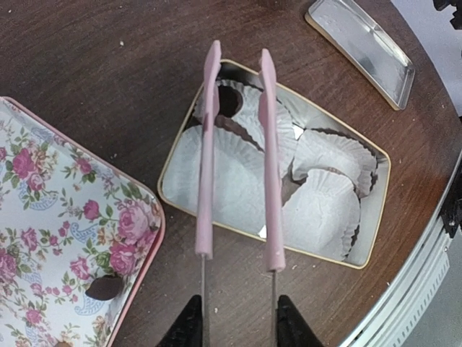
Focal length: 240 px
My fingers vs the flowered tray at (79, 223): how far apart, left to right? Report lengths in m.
0.128 m left
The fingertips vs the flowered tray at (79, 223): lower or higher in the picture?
lower
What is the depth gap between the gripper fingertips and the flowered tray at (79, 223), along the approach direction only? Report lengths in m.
0.073 m
